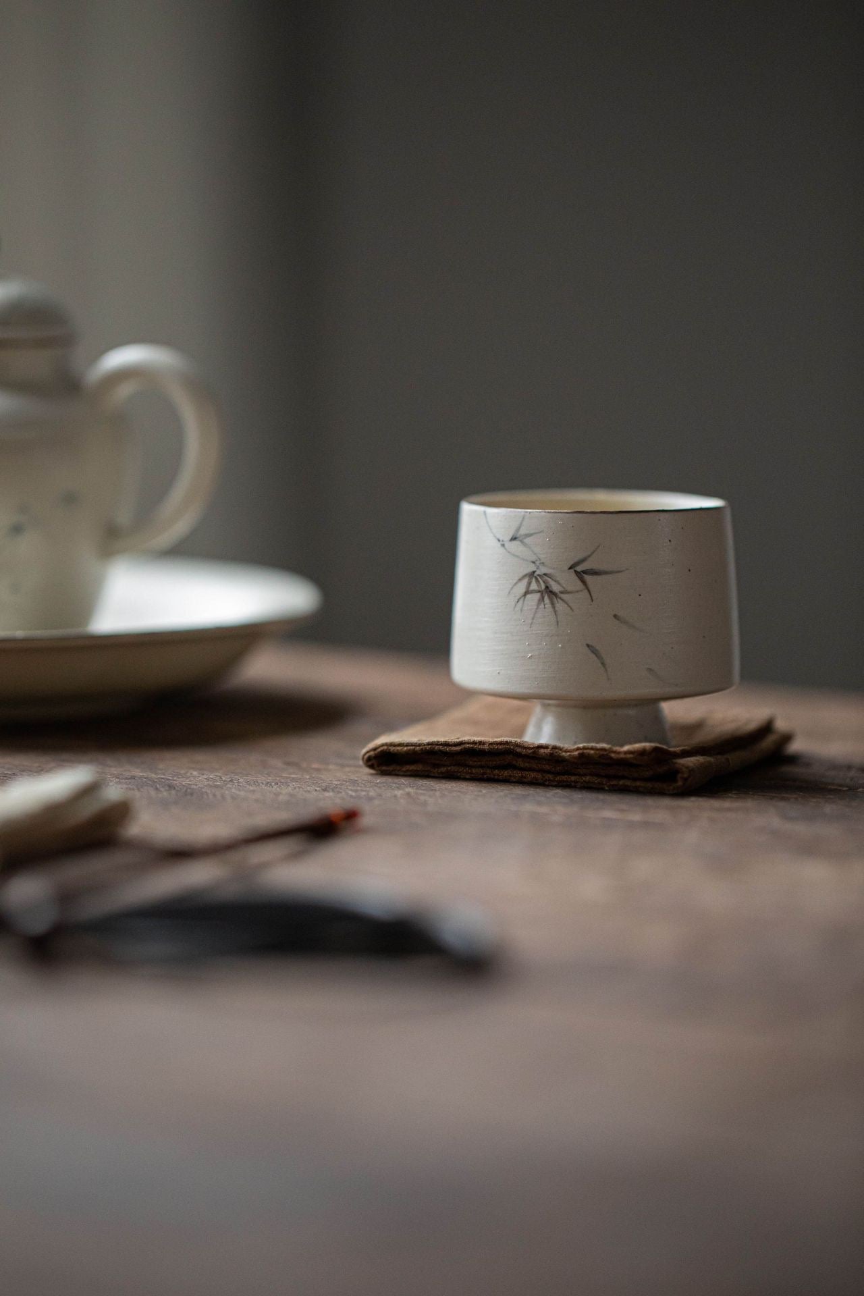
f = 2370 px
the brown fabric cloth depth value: 23.1 inches.
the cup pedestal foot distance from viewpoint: 23.4 inches.
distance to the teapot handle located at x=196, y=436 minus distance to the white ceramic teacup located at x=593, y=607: 5.0 inches.
